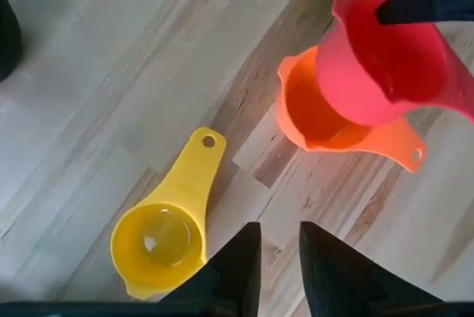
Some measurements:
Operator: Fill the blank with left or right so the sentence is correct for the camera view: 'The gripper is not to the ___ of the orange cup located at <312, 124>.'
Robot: right
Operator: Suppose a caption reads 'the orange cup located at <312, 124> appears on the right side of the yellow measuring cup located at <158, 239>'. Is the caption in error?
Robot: no
